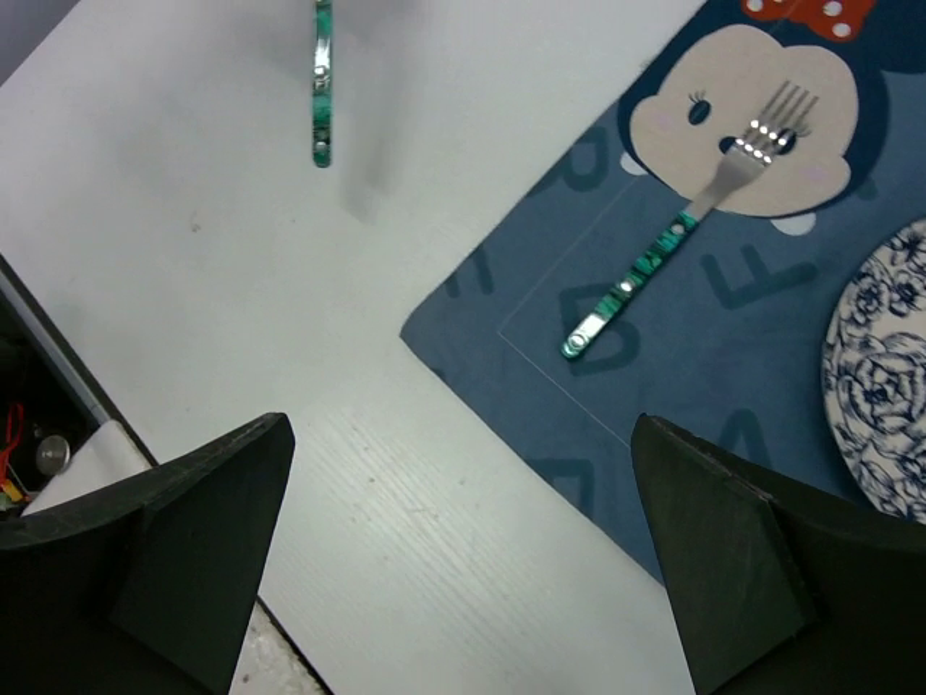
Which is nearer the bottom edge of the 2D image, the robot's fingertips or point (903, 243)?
The robot's fingertips are nearer the bottom of the 2D image than point (903, 243).
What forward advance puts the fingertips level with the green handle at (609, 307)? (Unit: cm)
It's 16.4cm.
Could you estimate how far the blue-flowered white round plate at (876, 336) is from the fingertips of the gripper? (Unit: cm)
28.0cm.
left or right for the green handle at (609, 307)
I'd say right.
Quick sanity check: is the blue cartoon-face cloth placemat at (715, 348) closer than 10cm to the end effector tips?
No.
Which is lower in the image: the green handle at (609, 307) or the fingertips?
The fingertips are lower in the image.
